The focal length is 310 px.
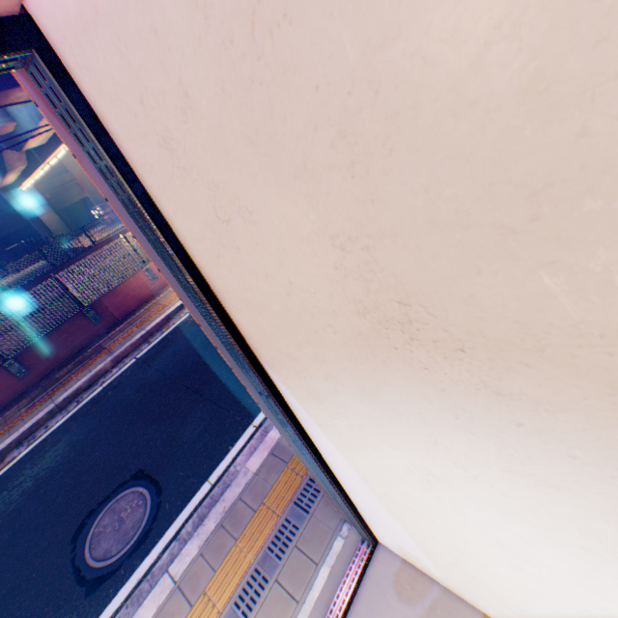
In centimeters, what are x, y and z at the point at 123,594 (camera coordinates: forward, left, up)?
(388, 233, -358)

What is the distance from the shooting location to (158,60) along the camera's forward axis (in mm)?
729

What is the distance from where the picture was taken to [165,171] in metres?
1.02

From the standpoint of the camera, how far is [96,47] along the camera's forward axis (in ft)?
2.70

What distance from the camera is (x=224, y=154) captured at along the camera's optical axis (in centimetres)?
81

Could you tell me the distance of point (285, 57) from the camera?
558 mm

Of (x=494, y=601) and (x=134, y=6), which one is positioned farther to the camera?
(x=494, y=601)

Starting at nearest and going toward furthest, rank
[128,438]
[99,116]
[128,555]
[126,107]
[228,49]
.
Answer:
[228,49], [126,107], [99,116], [128,555], [128,438]

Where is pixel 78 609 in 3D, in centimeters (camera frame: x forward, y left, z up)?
(393, 293, -383)

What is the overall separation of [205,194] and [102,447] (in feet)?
23.6

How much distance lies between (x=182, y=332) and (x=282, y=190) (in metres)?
8.86

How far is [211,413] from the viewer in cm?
581

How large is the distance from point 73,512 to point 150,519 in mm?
1748

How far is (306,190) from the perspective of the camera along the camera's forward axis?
2.39 feet

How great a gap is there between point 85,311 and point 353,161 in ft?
38.0

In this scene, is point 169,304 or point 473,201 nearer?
point 473,201

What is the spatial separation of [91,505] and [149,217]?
618cm

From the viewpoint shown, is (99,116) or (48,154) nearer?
(99,116)

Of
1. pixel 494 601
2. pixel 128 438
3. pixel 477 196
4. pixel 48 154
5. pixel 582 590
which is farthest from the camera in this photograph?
pixel 48 154

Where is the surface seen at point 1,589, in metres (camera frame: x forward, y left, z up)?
(4.55, 4.53, -4.13)

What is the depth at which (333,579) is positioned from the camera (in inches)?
120

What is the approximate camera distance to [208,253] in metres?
1.22

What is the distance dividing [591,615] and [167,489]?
5147mm
